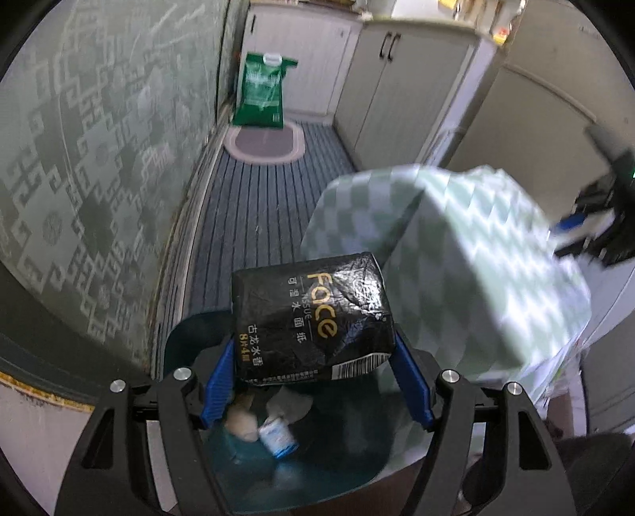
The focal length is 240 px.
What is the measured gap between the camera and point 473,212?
0.181 m

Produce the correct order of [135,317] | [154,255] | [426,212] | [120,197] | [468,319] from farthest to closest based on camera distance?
1. [154,255]
2. [135,317]
3. [120,197]
4. [426,212]
5. [468,319]

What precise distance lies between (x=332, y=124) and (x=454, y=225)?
141.4 centimetres

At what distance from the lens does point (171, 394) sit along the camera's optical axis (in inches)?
2.33

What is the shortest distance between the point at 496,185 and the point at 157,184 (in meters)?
0.540

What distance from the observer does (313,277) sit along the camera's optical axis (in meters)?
0.109

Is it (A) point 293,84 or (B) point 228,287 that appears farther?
(A) point 293,84

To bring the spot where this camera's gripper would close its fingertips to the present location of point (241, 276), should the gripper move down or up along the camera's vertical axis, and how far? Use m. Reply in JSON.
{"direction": "up", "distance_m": 0.029}

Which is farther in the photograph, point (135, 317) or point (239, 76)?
point (239, 76)

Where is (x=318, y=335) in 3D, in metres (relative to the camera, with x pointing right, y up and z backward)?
(0.001, -0.029, -0.094)

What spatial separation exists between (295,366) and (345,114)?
1.315 m

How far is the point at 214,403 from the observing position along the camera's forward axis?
0.068 metres

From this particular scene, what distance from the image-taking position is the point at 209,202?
72.9 cm

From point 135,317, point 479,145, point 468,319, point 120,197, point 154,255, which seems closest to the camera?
point 468,319

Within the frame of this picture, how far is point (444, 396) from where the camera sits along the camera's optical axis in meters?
0.066

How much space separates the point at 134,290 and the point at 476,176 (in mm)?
529

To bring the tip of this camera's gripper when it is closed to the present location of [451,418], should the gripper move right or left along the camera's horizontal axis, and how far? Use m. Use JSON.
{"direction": "right", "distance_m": 0.040}

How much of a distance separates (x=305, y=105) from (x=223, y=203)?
877mm

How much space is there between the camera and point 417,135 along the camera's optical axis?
58.7 centimetres

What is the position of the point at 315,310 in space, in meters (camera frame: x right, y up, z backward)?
(0.000, -0.019, -0.099)

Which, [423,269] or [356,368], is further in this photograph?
[423,269]

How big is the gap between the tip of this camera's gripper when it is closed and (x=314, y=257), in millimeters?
212

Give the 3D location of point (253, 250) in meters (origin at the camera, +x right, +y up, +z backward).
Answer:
(-0.169, 0.035, -0.660)

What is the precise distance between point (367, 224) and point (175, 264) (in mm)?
422

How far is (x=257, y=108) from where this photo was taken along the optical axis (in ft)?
3.374

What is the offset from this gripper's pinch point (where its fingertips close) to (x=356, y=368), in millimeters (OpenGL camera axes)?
(17, -9, 37)

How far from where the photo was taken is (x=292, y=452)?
0.367 metres
